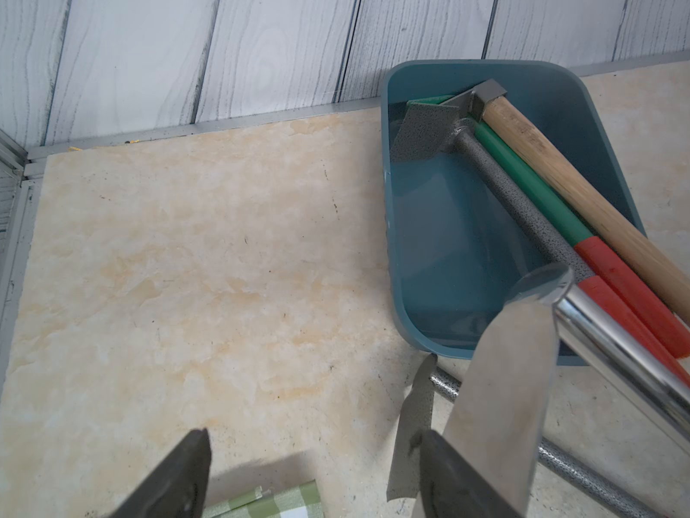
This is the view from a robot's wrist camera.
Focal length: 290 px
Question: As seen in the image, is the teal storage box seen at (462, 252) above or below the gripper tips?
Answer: above

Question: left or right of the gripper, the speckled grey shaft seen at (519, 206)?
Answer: right

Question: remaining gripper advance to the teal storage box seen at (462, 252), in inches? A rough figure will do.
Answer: about 10 inches

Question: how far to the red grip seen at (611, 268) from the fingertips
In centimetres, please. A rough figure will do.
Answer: about 31 centimetres

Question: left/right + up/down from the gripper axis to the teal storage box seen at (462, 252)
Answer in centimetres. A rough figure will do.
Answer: 19 centimetres to the right, then 5 centimetres down

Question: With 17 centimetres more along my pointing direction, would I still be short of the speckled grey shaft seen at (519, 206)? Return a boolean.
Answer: true

